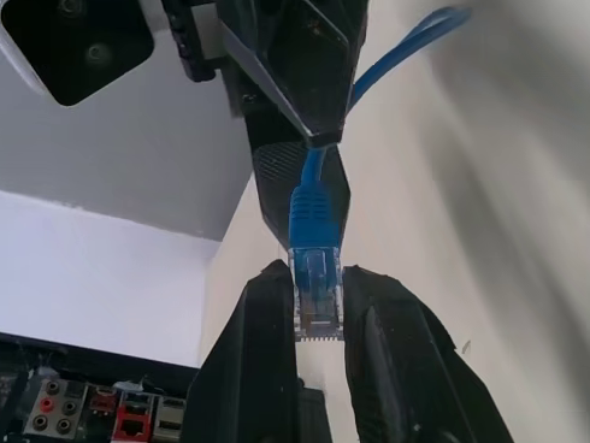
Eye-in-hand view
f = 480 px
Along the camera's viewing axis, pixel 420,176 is 0.268 m out.
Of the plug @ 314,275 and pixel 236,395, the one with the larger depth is the plug @ 314,275.
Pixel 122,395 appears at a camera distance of 0.260 m.
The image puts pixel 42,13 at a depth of 0.138 m.
